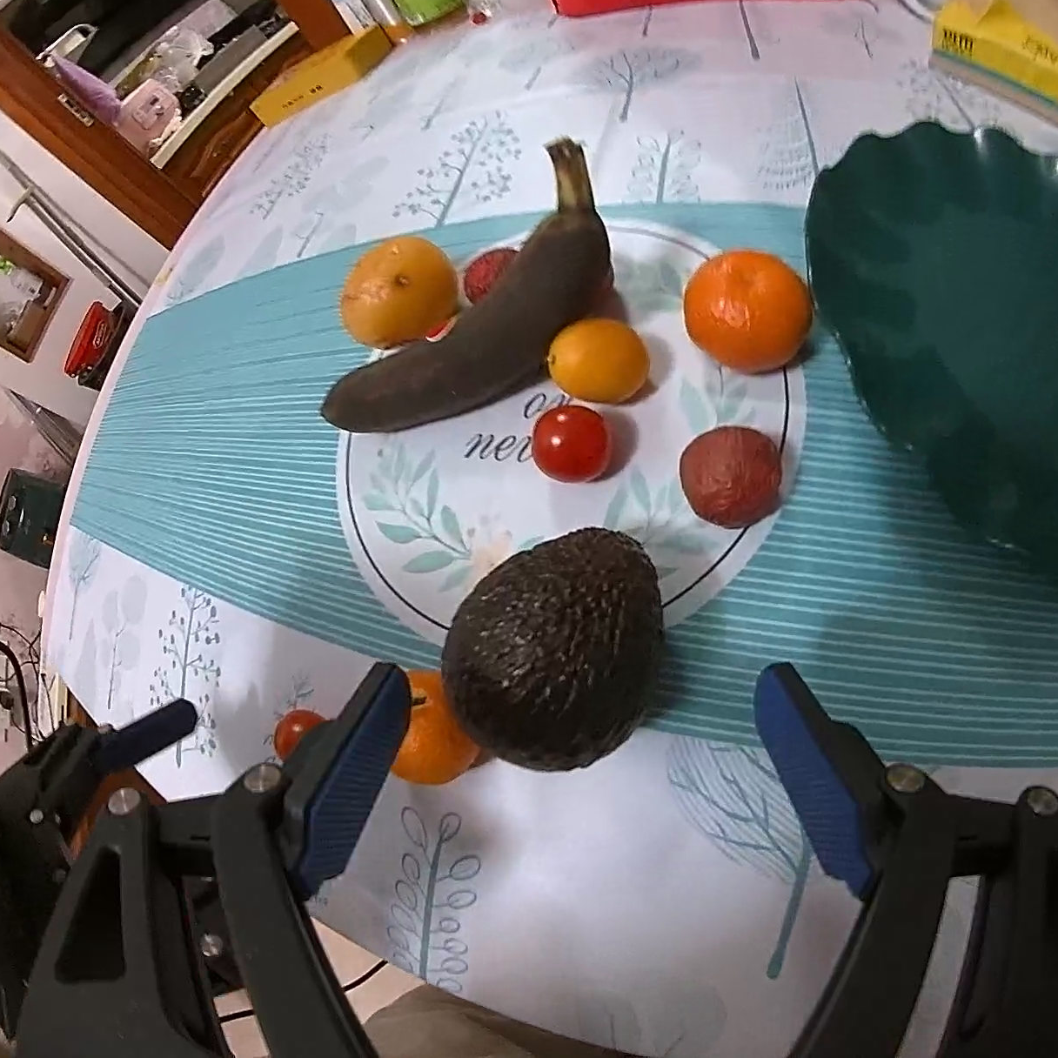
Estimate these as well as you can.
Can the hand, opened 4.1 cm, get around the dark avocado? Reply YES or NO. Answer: NO
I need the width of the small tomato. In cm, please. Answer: 2.7 cm
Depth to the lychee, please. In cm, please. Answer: 14.8 cm
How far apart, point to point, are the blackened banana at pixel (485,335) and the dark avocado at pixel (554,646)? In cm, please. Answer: 11.5 cm
